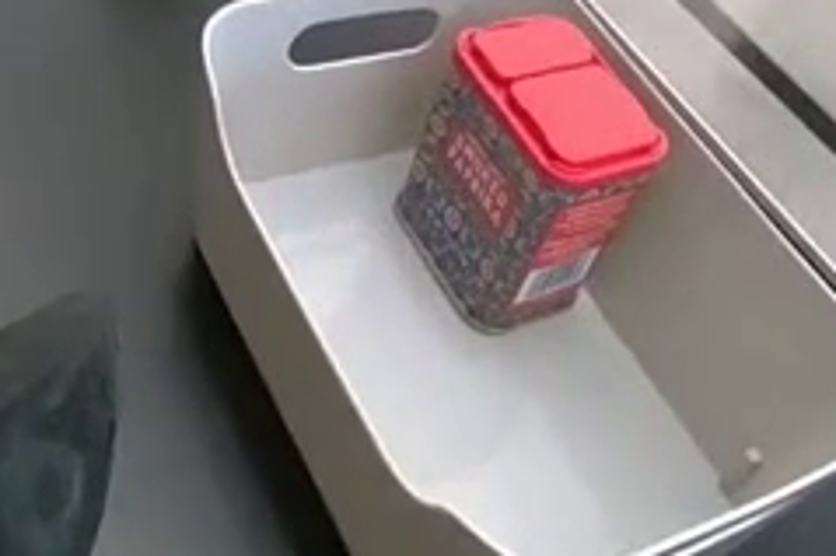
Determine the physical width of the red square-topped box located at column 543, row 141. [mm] 69 mm
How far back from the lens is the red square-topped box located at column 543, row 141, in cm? 33.9 cm
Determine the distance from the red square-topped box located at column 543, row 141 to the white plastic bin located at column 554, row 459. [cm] 10.3 cm
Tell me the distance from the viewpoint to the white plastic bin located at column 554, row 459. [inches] 14.2 in
